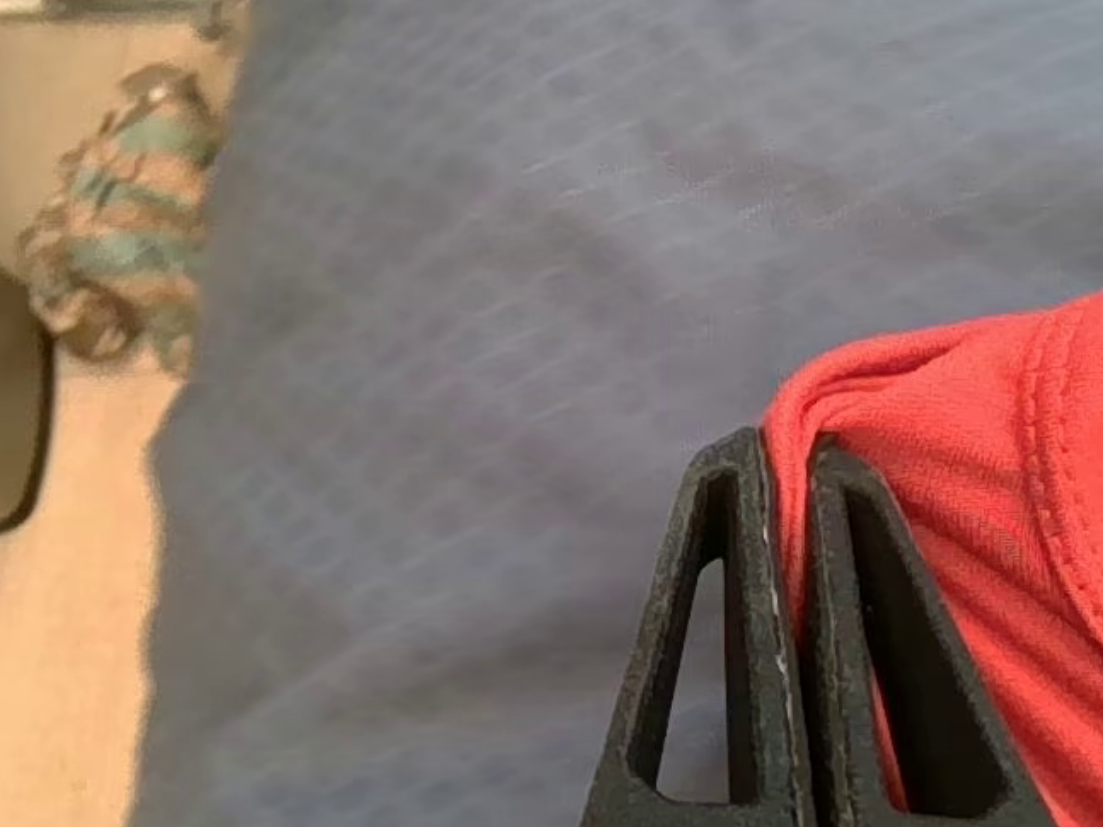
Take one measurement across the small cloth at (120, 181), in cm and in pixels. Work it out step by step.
True size ≈ 25.4 cm
Edge pixels: (98, 360), (134, 74)
Apparent size = √((134 - 98)² + (360 - 74)²) = 288 px
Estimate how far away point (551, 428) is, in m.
0.158
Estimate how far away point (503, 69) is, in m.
0.177
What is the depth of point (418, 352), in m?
0.171
